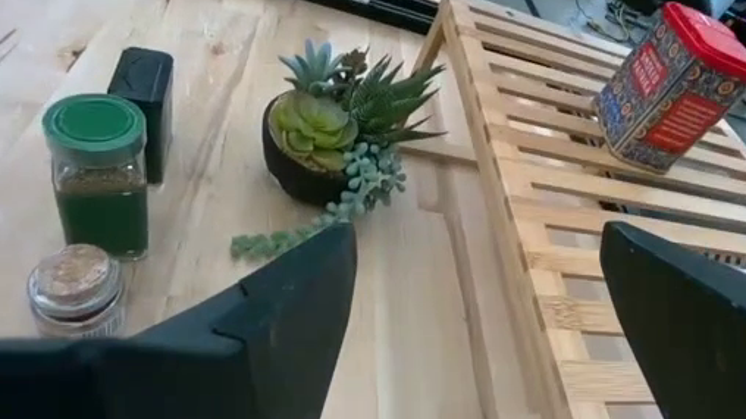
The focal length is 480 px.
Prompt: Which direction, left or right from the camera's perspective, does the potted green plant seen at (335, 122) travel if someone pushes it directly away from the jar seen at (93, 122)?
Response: right

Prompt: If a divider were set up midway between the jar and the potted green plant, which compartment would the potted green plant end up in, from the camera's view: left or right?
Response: right

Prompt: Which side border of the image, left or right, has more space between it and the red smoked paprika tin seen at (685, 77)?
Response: left

